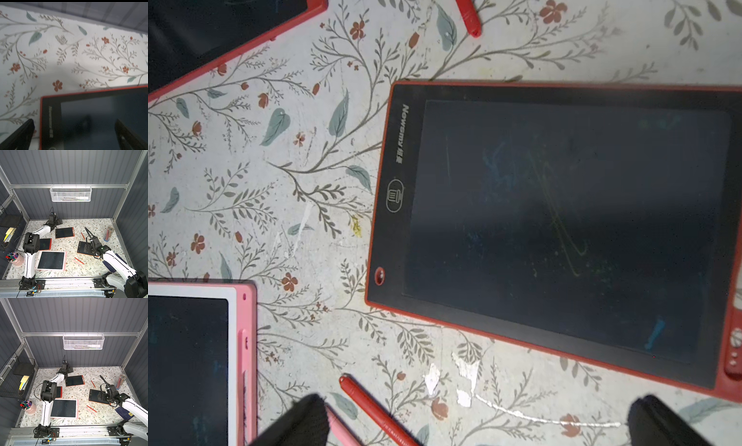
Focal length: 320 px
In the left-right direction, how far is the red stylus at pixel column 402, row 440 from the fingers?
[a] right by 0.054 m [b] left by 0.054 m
[b] left by 0.054 m
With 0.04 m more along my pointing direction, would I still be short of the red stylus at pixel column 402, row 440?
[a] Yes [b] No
[a] Yes
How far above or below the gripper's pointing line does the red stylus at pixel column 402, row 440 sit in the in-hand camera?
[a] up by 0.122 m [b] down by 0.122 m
[b] down by 0.122 m
